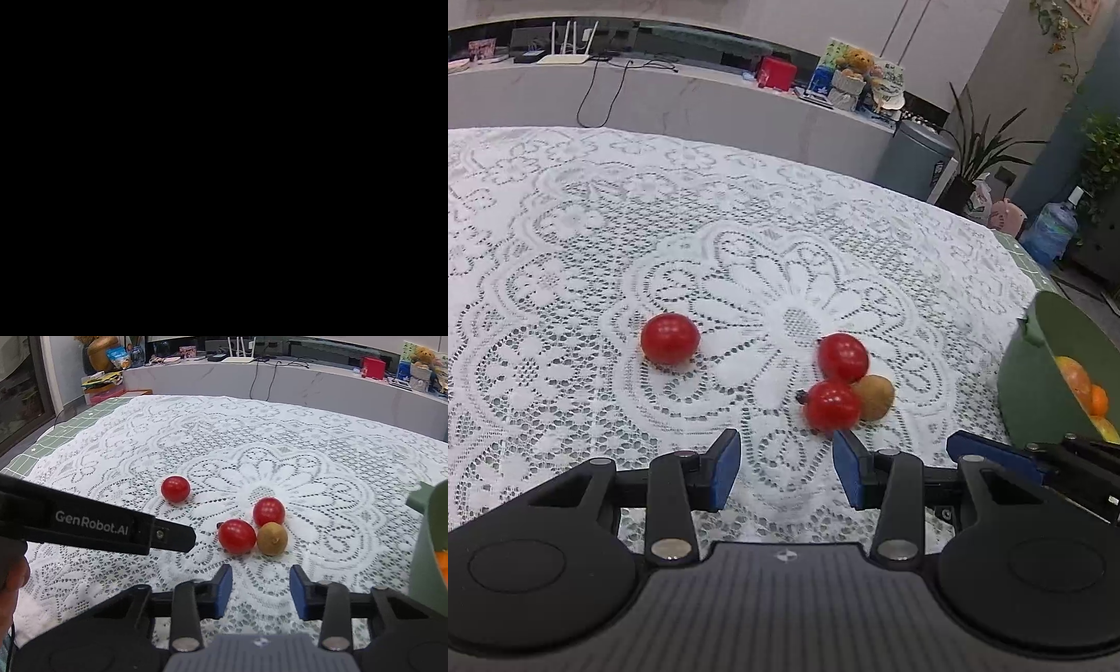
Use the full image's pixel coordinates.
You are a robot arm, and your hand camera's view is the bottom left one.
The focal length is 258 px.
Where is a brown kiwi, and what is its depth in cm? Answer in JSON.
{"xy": [273, 538], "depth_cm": 20.7}
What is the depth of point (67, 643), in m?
0.04
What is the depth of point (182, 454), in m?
0.35
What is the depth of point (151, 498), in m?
0.28
